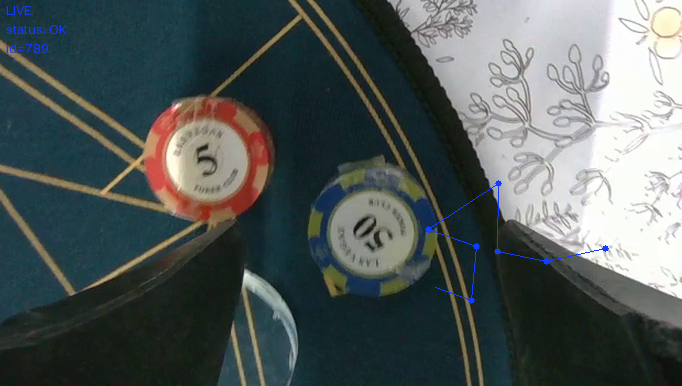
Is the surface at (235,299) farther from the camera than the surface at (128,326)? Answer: Yes
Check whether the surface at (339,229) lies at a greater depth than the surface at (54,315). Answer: Yes
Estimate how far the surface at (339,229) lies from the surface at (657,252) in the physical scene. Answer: It comes to 120 mm.
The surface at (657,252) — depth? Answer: Close to 169 mm.
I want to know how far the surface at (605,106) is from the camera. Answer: Its depth is about 159 mm.
